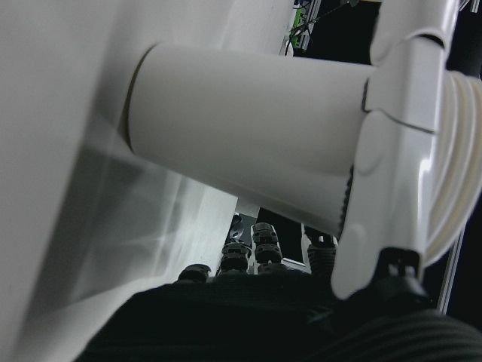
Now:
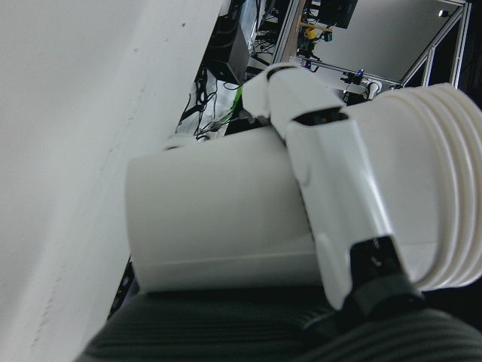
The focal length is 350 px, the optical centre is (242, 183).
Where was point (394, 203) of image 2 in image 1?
out of view
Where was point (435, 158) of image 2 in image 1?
out of view
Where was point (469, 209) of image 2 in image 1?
out of view
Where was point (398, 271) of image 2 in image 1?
on the gripper
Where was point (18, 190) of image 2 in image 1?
out of view
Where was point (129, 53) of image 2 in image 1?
out of view
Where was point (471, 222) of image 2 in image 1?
out of view
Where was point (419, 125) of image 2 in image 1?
out of view
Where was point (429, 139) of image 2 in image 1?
out of view
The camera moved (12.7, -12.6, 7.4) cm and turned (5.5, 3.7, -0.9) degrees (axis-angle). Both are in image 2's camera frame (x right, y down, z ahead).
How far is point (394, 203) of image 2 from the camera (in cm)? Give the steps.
Same point in image 1: out of view, so can't triangulate
Depth by eye ≈ 10.8 cm
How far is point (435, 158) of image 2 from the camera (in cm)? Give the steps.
Same point in image 1: out of view, so can't triangulate
Depth by eye ≈ 10.6 cm
